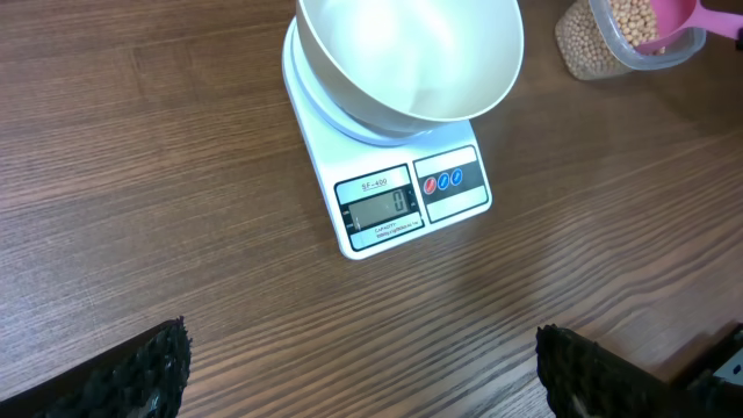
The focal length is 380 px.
Question: Give the depth of the display relative to the camera. Measure in centimetres. Roughly is fine. Leave out the unit.
Answer: 30

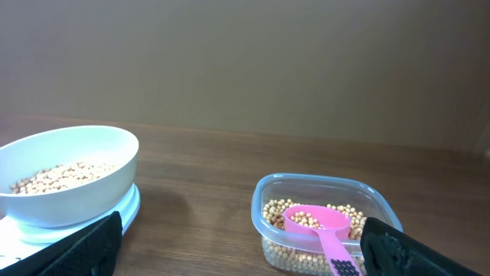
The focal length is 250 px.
Question: Give the depth of the scale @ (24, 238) relative to the camera. Measure in centimetres. Roughly is fine. Leave out the unit.
Answer: 27

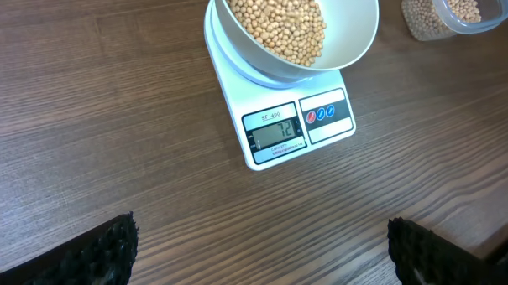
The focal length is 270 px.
Question: Give the depth of the display relative to the camera. Measure in centimetres. Roughly is fine. Leave out the unit.
Answer: 30

